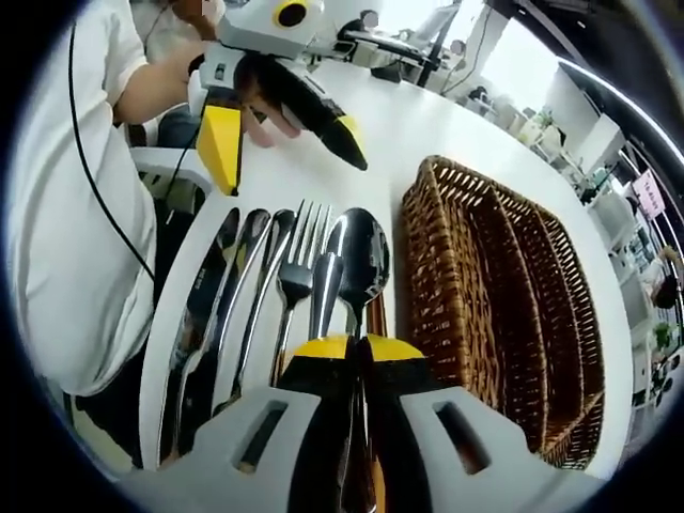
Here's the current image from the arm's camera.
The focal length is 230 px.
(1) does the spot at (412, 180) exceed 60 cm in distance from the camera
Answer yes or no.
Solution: no
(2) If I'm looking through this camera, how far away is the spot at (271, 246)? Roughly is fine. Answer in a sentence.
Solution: The scene depth at the spot at (271, 246) is 15 cm.
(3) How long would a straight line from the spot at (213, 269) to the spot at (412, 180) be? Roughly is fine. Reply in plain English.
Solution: Straight-line distance, the spot at (213, 269) to the spot at (412, 180): 21 cm.
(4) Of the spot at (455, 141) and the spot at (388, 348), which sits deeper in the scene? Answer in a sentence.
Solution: Of the spot at (455, 141) and the spot at (388, 348), the one sitting further away is the spot at (455, 141).
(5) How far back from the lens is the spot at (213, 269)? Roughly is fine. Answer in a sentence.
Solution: Seen from the camera, the spot at (213, 269) lies at a depth of 13 cm.
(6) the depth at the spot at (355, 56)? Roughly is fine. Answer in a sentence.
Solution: The spot at (355, 56) sits 212 cm from the camera.
